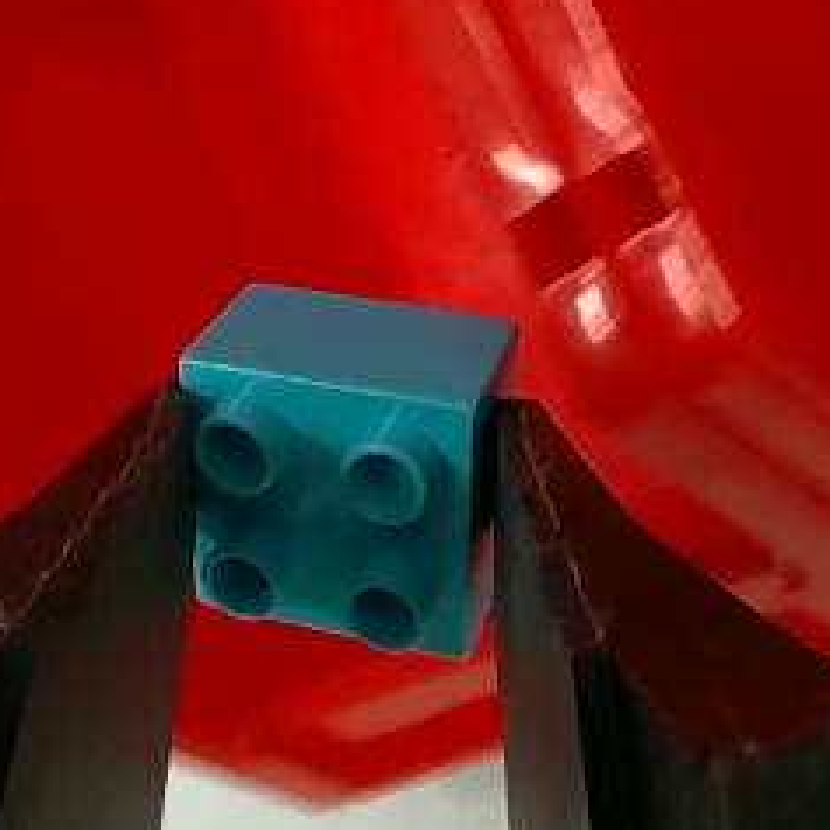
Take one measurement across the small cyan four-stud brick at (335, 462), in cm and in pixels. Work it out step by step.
Physical size ≈ 3.5 cm
Edges: (318, 627), (353, 300)
Apparent size = √((353 - 318)² + (627 - 300)²) = 329 px
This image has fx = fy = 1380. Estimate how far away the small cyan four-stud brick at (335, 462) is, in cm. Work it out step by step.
Distance from the camera = focal length × physical size / apparent size = 1380 × 3.5 / 329 = 14.7 cm
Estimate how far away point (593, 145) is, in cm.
12.3
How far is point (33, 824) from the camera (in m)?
0.08
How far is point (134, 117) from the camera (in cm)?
23.8
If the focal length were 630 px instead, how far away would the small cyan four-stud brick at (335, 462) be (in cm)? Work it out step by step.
Distance from the camera = focal length × physical size / apparent size = 630 × 3.5 / 329 = 6.7 cm
